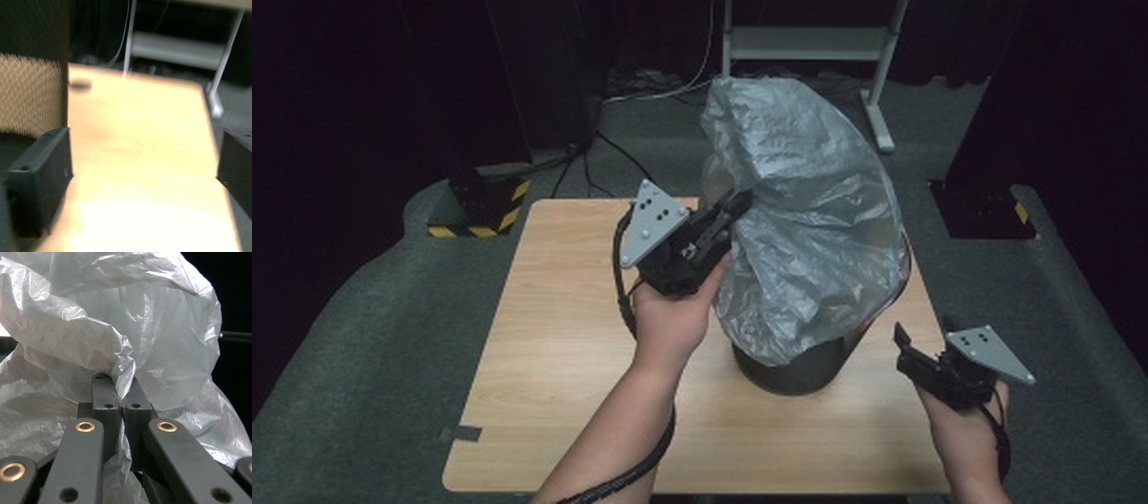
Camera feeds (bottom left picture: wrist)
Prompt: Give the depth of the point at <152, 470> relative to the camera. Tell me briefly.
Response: About 7.8 cm from the camera.

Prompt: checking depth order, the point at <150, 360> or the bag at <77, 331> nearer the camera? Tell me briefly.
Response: The bag at <77, 331>.

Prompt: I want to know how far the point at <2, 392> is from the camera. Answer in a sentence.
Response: The point at <2, 392> sits about 12.7 cm away.

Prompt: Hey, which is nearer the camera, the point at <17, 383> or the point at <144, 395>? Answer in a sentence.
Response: The point at <144, 395> is nearer.

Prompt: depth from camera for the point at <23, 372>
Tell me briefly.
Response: Around 13.0 cm.

